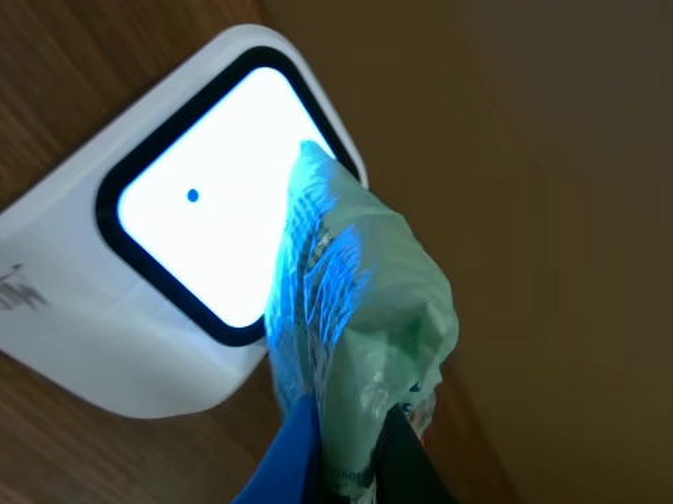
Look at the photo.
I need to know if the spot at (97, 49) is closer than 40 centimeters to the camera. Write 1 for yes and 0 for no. 1
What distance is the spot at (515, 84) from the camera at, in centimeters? 21.1 centimeters
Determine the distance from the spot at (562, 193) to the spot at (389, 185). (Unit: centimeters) 10.5 centimeters
